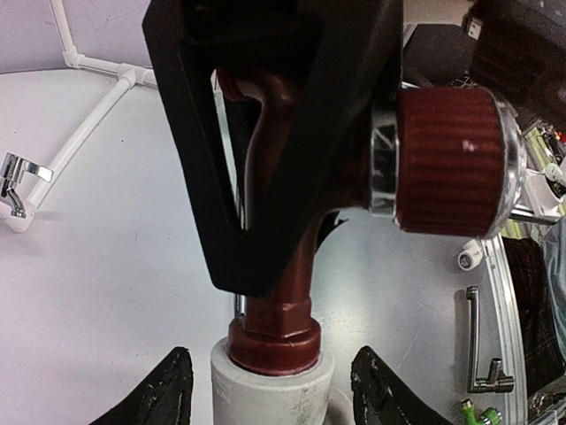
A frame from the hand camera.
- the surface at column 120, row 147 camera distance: 46.8 cm
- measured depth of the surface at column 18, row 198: 24.9 cm
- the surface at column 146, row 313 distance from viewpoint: 36.3 cm
